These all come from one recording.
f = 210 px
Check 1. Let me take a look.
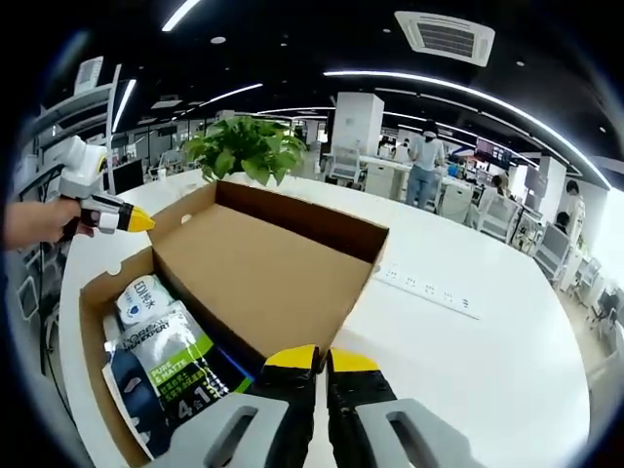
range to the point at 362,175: 3.038 metres
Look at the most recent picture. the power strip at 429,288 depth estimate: 0.362 metres
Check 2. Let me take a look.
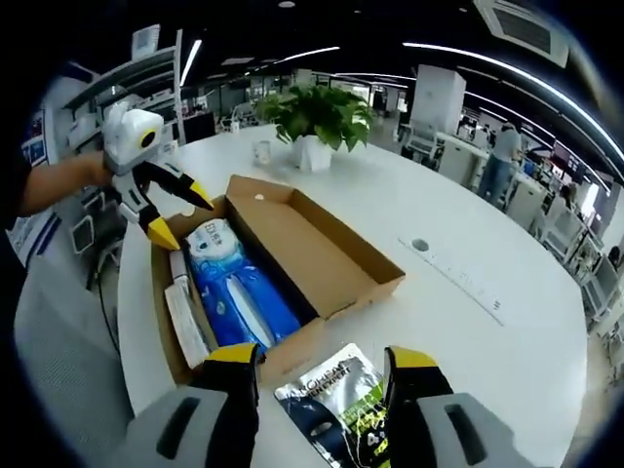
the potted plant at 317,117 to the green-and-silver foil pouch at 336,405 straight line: 0.644 metres
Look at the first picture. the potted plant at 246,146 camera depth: 0.482 metres
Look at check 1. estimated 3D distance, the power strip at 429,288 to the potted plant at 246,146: 0.563 metres
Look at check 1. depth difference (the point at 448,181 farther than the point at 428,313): 2.106 metres
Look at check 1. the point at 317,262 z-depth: 0.210 metres
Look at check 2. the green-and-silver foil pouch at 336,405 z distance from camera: 0.185 metres
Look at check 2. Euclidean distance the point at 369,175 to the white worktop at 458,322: 0.545 metres
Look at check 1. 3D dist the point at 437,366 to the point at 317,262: 0.215 metres
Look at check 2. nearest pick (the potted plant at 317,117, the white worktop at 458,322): The white worktop
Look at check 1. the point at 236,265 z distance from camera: 0.205 metres
